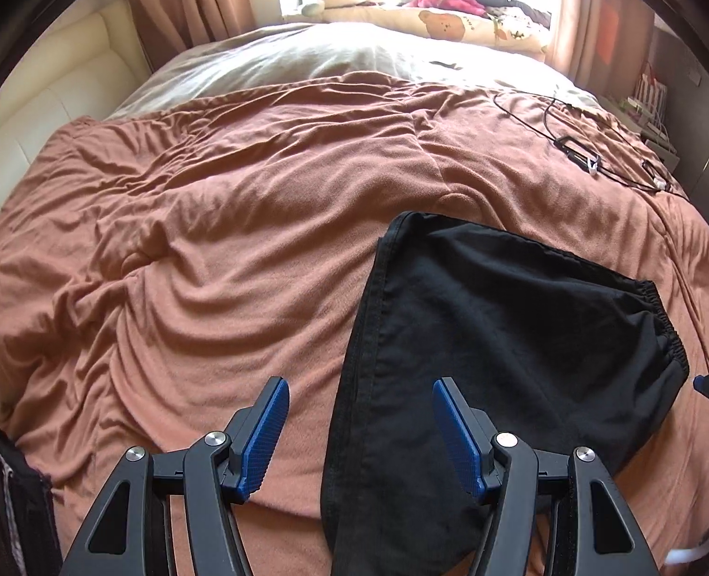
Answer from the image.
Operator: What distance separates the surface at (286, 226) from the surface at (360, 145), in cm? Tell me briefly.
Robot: About 15.4 centimetres, straight-line.
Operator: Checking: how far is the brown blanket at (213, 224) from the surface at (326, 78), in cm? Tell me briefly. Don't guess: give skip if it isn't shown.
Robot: Just about 40.8 centimetres.
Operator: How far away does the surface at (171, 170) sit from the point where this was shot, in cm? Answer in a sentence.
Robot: The camera is 38.2 centimetres from the surface at (171, 170).
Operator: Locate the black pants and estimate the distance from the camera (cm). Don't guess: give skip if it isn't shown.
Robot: (496, 327), 20.6 centimetres
